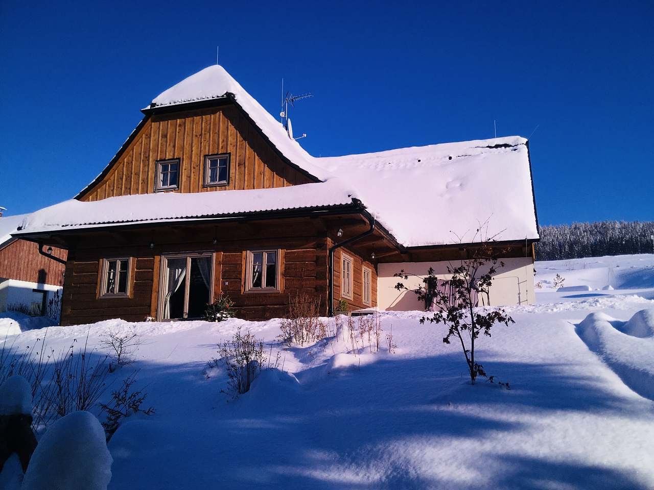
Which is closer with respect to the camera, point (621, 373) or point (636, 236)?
point (621, 373)

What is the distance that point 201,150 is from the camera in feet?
46.7

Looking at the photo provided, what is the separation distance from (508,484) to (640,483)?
745mm

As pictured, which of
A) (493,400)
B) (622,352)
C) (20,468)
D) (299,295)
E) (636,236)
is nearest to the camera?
(20,468)

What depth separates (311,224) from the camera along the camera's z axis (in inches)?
488

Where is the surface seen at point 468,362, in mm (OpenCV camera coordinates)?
(1363, 1132, 4684)

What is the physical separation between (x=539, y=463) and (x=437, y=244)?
11.9 metres

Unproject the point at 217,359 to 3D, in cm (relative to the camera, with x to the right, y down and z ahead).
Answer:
(-154, 162, 689)

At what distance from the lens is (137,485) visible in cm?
344

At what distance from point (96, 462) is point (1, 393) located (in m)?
0.73

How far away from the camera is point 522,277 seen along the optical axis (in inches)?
577

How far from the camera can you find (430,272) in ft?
17.5

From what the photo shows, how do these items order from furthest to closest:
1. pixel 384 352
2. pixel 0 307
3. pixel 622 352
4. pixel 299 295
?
pixel 0 307, pixel 299 295, pixel 384 352, pixel 622 352

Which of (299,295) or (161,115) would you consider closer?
(299,295)

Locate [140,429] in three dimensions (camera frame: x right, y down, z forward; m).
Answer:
(-1.61, 1.59, 4.21)

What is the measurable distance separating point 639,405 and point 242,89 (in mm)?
14678

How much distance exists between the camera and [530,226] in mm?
14531

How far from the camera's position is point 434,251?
15445 mm

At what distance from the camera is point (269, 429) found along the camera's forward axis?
14.2 feet

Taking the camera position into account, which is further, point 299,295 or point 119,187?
point 119,187

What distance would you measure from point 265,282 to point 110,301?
14.8ft

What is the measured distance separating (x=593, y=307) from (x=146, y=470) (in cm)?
839

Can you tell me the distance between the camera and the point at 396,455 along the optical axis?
138 inches
